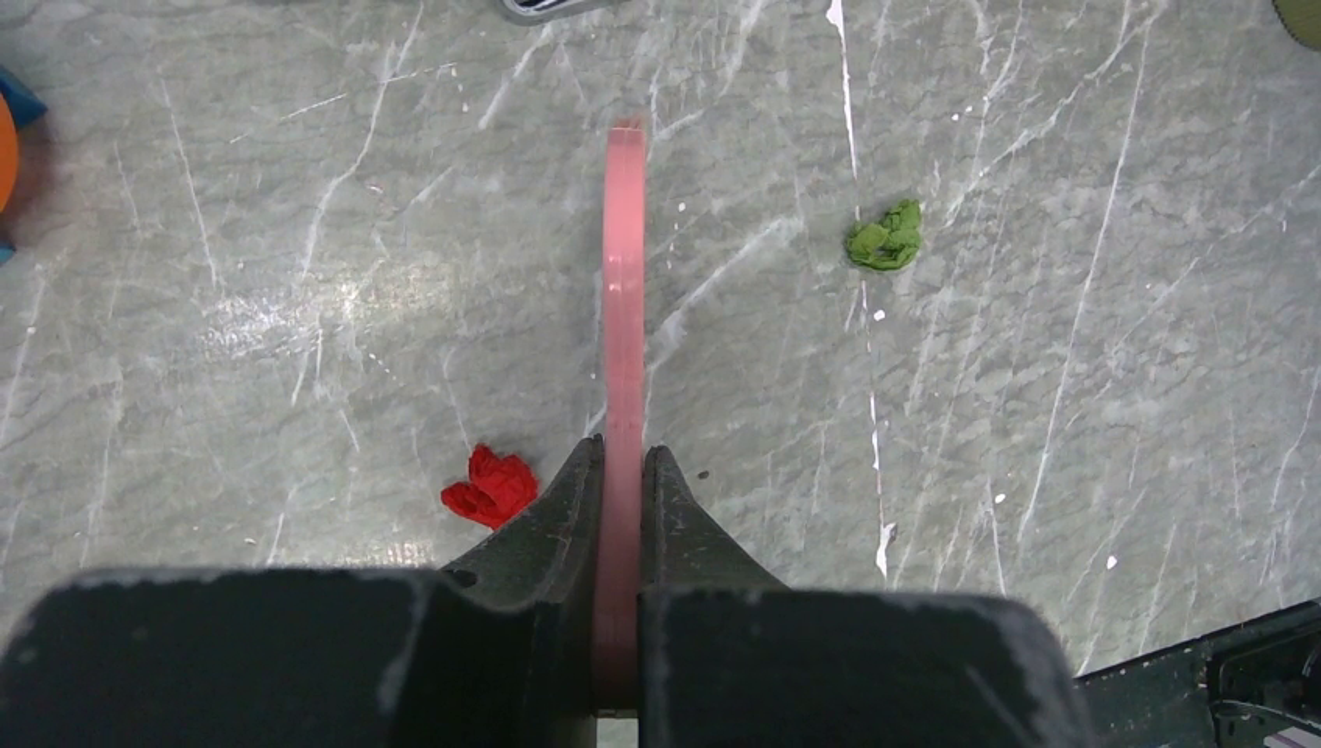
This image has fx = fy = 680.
Taking the red scrap at pixel <497, 491> as reference, the green scrap at pixel <882, 242> appears on the right side in the photo.
Sliding the red scrap at pixel <497, 491> over to the green scrap at pixel <882, 242> would move it in the image in this vertical direction: up.
